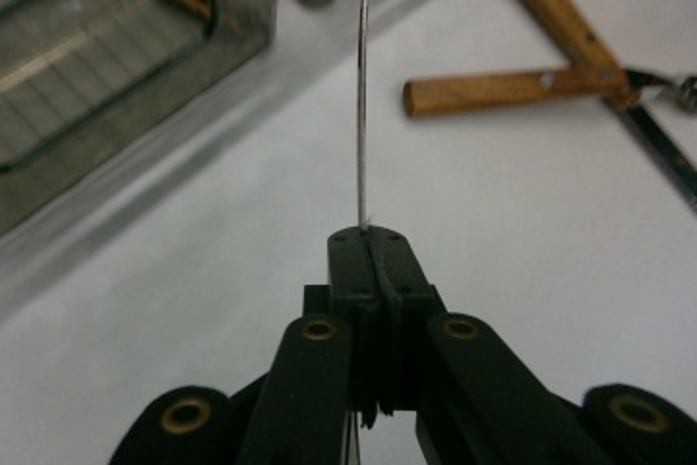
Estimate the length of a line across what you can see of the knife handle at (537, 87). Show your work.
Actual span ≈ 10.1 cm
Edge pixels: (403, 99), (627, 79)
Span in pixels = √((627 - 403)² + (99 - 79)²) = 225 px
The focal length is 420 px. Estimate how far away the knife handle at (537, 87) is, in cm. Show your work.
Distance = focal length · actual span / span in pixels = 420 · 10.1 / 225 = 18.9 cm
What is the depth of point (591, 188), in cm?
19.2
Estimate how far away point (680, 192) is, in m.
0.199
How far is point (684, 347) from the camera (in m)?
0.179
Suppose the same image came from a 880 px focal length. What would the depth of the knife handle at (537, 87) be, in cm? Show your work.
Distance = focal length · actual span / span in pixels = 880 · 10.1 / 225 = 39.5 cm
